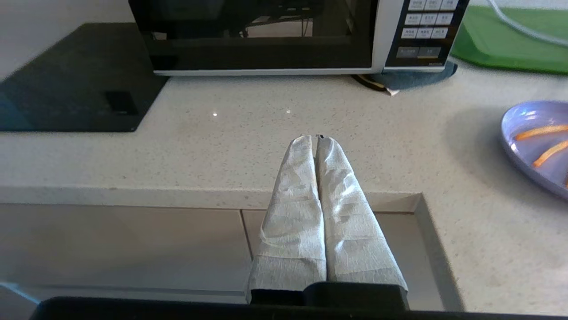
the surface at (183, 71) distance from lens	49cm
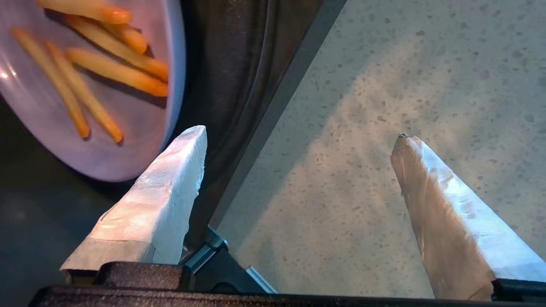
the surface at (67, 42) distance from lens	17cm
